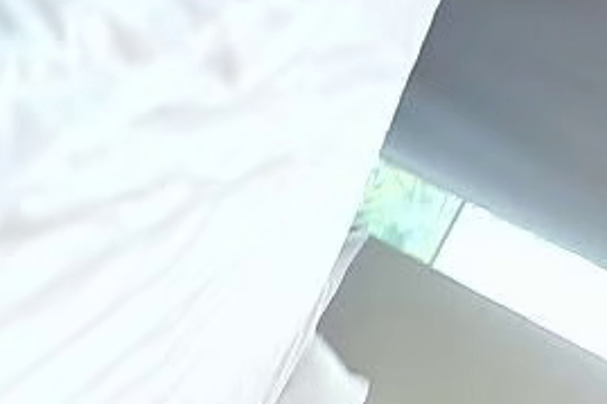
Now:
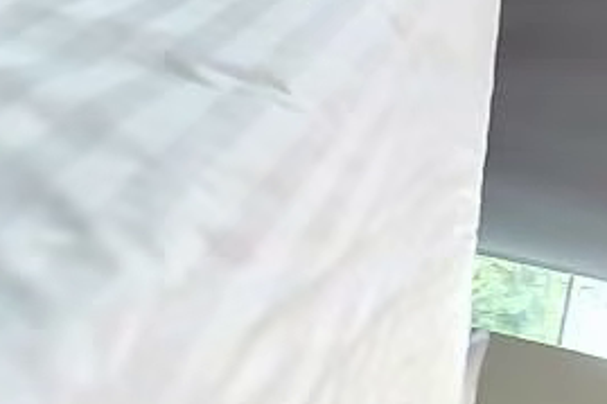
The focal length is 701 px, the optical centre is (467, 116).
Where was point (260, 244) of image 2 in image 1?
[162, 56]
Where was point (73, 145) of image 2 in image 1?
out of view
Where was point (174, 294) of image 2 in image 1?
[65, 71]
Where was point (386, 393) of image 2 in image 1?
[252, 247]
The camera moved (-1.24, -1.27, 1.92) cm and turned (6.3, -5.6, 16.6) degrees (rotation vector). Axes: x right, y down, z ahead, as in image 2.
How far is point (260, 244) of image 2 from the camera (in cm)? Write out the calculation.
In image 1: (162, 56)
Lens distortion: small
Corrected for the turn = (162, 56) rotated by (-6.3, 5.6, -16.6) degrees = (245, 210)
Shift in y = 210 - 244 = -34 px
Pixels from centre = 210 - 116 = 94 px
Depth = (focal length × move down - pixels from centre × move ahead) / shift = (701 × (-1.27) - 94 × 1.92) / (-34) = (-890.27 - 180.48) / (-34) = -1070.75 / (-34) = 31.5 cm
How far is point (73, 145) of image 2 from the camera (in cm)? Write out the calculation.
In image 1: out of view, so can't triangulate
Depth by eye ≈ 26.5 cm
